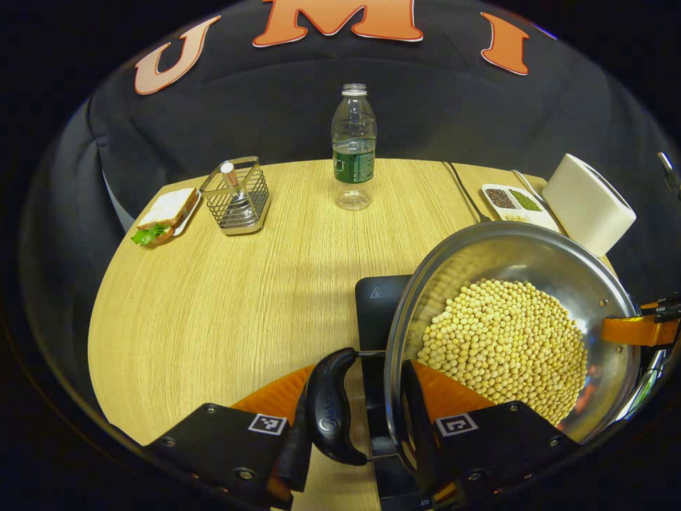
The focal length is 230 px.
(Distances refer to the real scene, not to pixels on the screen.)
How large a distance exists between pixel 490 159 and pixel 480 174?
103 millimetres

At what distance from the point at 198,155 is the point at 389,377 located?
0.639 metres

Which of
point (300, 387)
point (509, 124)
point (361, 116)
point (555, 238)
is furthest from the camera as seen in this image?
point (509, 124)

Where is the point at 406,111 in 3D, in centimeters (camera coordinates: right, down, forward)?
(13.0, -34.5, 36.9)

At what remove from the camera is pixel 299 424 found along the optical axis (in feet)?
0.219

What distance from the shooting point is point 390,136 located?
42.7 cm

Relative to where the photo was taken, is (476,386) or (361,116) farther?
(361,116)

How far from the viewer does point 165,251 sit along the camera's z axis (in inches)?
12.02

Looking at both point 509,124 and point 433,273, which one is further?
point 509,124

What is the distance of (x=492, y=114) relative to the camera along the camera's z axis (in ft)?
1.071

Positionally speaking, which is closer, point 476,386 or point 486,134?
point 476,386

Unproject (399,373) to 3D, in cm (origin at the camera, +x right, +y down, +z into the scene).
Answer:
(2.9, 6.9, 9.8)

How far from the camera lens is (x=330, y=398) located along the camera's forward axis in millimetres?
90

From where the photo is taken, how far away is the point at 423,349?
0.486 feet

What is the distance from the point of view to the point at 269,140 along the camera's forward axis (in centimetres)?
44.1

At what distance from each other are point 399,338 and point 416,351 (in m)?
0.057

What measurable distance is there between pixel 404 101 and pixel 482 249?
0.402 metres

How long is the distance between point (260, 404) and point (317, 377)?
3.6 centimetres

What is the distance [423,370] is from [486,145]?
0.568 metres

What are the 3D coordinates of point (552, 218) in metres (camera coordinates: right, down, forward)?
(0.439, -0.093, 0.310)

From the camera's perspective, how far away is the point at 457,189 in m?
0.366

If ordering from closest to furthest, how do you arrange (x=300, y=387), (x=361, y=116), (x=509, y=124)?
(x=300, y=387) < (x=361, y=116) < (x=509, y=124)

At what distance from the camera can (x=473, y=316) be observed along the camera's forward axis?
155 mm
